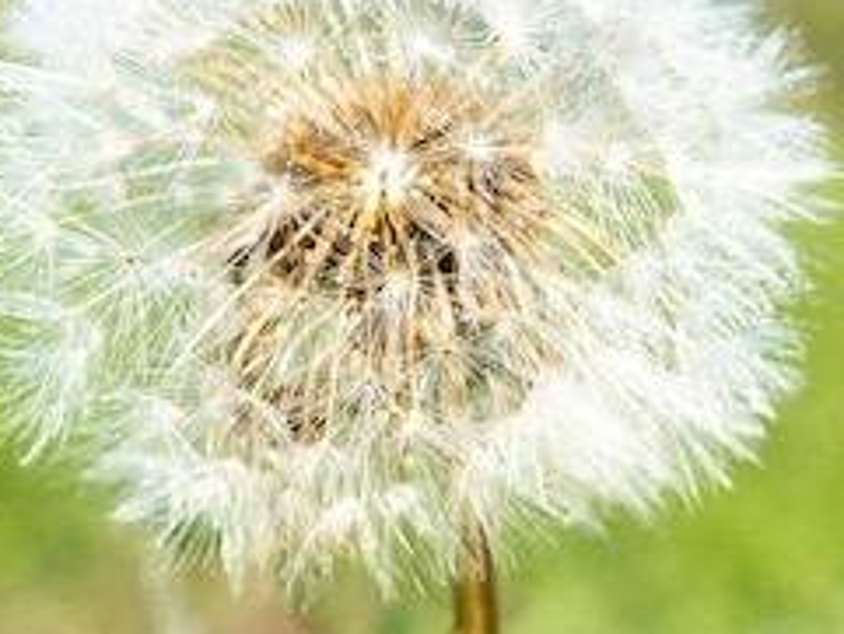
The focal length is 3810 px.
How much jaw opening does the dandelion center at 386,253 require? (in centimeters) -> 1.6 centimeters
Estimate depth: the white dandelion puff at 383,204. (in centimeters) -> 20.8 centimeters
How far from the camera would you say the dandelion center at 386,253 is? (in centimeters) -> 20.8 centimeters
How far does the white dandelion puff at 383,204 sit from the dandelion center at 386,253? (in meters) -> 0.003 meters
